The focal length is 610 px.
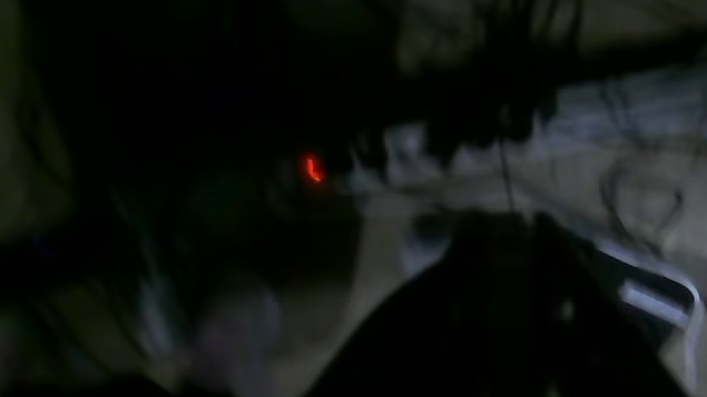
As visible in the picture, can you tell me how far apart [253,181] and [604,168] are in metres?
0.438

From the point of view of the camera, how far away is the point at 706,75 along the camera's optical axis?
572 mm

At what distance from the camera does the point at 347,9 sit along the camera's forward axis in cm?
75.2

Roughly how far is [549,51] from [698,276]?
32.1cm

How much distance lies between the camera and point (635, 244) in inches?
26.84

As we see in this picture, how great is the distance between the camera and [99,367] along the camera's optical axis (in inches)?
35.44

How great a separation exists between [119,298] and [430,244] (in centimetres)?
41.4

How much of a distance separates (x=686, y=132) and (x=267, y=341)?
60.0 cm

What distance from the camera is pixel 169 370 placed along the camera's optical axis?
84.1 cm

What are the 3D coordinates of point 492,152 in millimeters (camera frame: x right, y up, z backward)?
(152, 51, -661)

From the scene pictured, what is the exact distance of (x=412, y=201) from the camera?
763 millimetres

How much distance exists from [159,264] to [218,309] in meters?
0.093

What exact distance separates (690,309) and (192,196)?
64.5cm

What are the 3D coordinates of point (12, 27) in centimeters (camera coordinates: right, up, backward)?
(-41.0, 20.6, -91.4)

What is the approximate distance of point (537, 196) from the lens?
0.719 metres

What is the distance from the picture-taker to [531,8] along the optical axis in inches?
26.82

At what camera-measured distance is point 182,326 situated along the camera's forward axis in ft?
2.752

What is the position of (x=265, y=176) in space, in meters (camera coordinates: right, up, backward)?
(-0.103, 0.025, -0.817)
